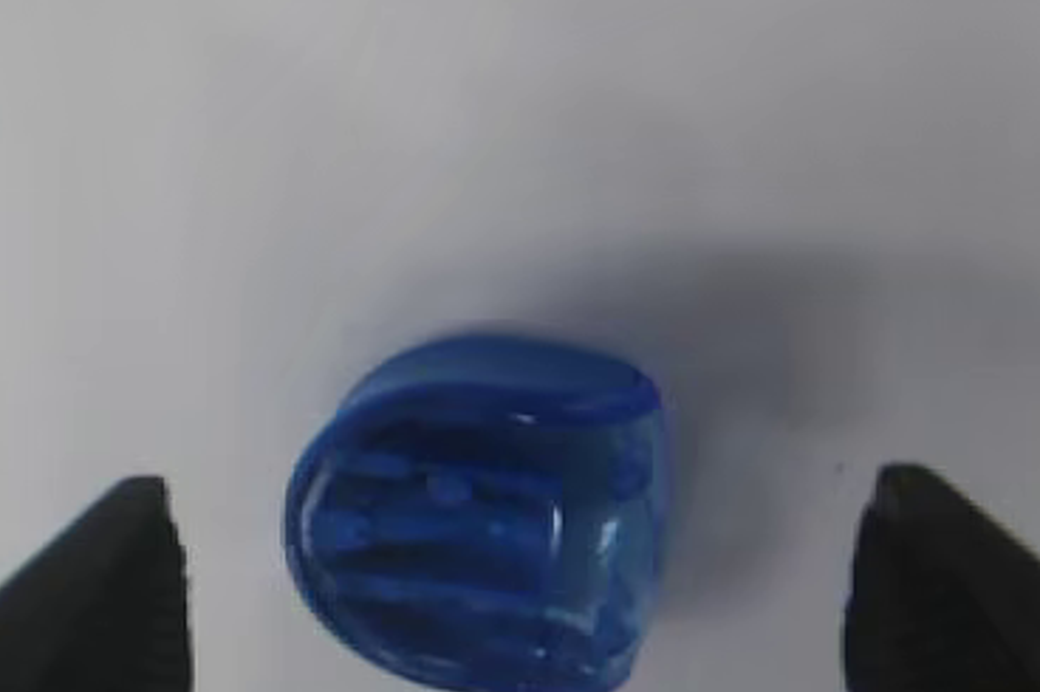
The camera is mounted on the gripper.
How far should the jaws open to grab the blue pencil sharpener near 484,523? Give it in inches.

1.6 in.

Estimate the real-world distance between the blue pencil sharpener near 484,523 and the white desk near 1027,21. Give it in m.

0.078 m.

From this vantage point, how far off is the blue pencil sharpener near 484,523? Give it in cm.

14.8 cm.

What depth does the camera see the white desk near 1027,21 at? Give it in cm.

14.5 cm.

